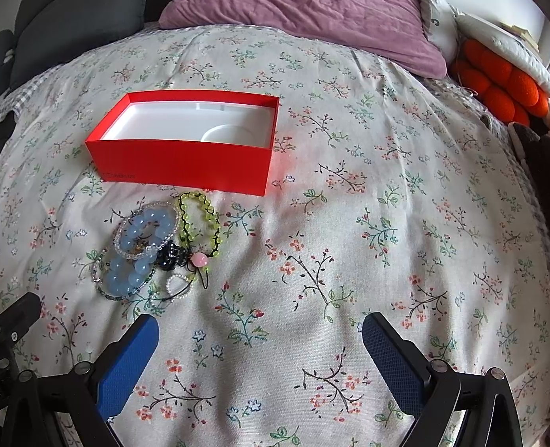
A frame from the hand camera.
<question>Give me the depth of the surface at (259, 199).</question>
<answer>The camera is separated from the surface at (259, 199) by 22.3 cm.</answer>
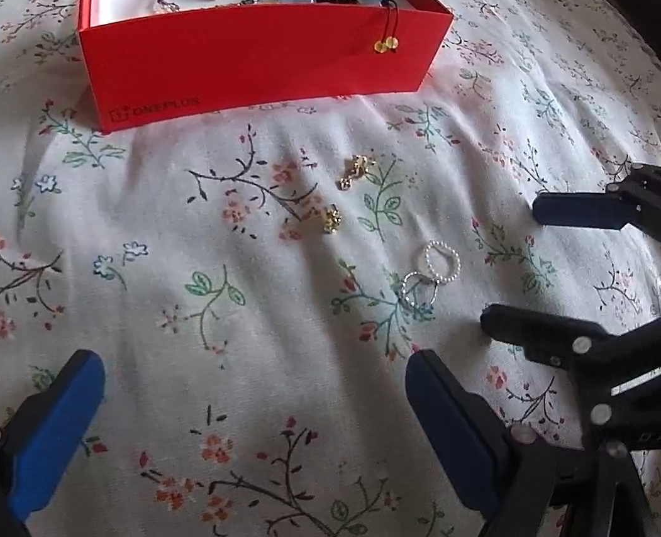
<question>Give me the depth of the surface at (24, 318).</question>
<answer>The camera is separated from the surface at (24, 318) by 10.4 cm.</answer>
